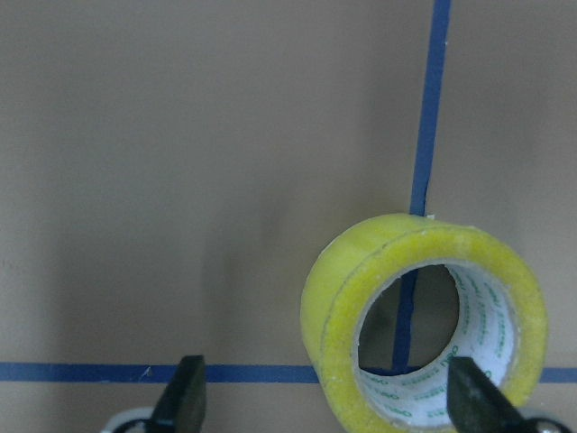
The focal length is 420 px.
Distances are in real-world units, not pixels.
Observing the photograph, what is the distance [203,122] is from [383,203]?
10.6 centimetres

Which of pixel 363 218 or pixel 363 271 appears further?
pixel 363 218

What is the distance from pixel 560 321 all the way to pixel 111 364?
262 mm

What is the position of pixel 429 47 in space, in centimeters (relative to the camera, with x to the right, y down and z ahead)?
(7.5, -9.2, 22.6)

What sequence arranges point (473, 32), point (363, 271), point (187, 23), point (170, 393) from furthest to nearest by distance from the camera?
point (473, 32)
point (187, 23)
point (363, 271)
point (170, 393)

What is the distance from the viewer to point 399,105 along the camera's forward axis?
22.6 cm

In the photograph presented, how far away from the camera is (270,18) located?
212mm

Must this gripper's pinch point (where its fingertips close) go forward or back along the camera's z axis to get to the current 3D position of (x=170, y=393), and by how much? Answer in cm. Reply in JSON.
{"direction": "back", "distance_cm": 4.0}

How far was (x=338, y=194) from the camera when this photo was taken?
0.743 feet

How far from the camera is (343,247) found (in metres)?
0.209

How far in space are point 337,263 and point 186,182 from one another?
87 millimetres

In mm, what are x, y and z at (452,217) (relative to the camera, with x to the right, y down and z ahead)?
(92, 0, 238)

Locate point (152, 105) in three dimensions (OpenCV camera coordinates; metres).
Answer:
(-0.068, -0.056, 0.207)

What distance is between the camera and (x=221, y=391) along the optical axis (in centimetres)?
22.8

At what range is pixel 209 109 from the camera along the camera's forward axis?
0.694 ft

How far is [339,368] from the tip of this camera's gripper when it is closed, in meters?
0.028

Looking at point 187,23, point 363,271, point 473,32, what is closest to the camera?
point 363,271

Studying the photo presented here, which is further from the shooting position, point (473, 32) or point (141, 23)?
point (473, 32)

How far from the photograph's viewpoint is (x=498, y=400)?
0.115m

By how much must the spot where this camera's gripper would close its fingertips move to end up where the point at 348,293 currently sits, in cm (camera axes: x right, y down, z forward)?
(1.3, -2.5, 2.2)

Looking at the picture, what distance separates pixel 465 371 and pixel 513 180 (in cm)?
14.8

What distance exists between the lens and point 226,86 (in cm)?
21.2

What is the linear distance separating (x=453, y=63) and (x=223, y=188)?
14.2 centimetres

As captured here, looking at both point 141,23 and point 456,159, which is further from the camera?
point 456,159

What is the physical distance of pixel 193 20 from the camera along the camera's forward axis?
0.677ft

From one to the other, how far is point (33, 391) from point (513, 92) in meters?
0.303

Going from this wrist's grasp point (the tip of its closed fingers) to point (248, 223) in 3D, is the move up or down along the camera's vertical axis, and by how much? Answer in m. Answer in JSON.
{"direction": "up", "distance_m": 0.055}
